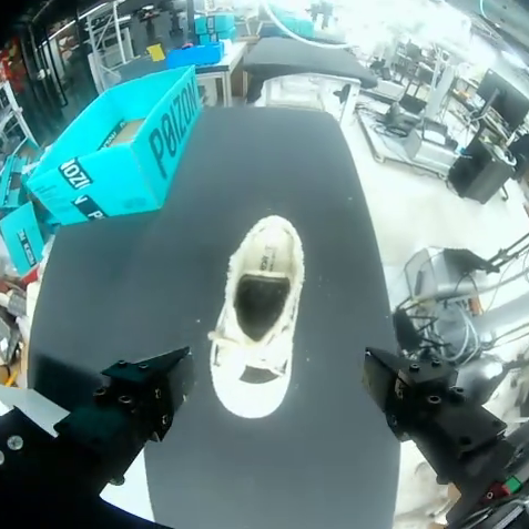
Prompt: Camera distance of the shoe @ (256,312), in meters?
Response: about 0.243 m

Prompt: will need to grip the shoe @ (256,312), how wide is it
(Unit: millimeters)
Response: about 76 mm

